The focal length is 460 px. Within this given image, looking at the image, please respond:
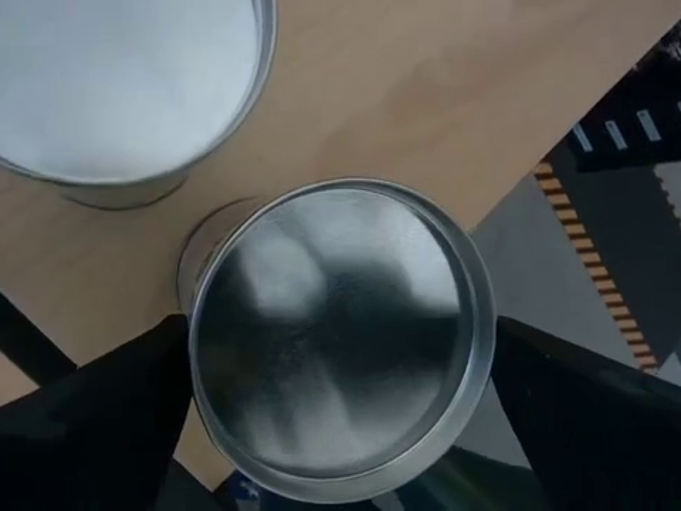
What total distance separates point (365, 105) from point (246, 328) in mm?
147

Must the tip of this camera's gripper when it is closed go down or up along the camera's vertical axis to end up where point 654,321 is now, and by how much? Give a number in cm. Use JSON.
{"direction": "down", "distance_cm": 22.4}

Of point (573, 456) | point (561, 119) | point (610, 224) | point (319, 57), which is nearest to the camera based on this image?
point (573, 456)

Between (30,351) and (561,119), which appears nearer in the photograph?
(30,351)

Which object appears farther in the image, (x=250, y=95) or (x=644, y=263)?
(x=644, y=263)

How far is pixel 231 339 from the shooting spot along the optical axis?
0.314 ft

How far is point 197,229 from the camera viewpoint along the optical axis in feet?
0.610

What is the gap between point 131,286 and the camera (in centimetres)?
17.6

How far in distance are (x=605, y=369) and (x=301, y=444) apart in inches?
2.42

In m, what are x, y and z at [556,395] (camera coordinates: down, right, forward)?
(0.025, 0.038, 0.084)

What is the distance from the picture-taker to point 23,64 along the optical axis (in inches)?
3.08

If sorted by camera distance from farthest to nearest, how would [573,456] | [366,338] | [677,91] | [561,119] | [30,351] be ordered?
1. [677,91]
2. [561,119]
3. [30,351]
4. [366,338]
5. [573,456]

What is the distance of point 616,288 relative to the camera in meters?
1.687

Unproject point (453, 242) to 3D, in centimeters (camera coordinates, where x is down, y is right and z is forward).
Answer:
(-0.3, 2.5, 10.5)

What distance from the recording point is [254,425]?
98 mm

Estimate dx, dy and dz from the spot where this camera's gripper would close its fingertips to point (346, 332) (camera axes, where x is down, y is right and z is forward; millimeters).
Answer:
(-3, -1, -8)

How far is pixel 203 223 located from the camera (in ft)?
0.612

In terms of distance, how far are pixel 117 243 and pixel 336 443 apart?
12.1 cm

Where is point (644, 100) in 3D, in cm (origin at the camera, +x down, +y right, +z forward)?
(-19.3, 37.7, 59.8)

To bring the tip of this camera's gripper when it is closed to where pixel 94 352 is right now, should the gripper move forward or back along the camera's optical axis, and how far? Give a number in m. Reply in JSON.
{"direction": "forward", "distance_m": 0.062}

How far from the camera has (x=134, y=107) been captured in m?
0.086

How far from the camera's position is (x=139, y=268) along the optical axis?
0.580 feet

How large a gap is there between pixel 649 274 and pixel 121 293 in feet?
6.516

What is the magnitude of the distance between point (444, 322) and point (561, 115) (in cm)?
20.6

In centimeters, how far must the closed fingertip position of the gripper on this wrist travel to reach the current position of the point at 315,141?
11.9

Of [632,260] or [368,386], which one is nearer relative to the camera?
[368,386]

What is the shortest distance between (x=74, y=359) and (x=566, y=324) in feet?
5.528
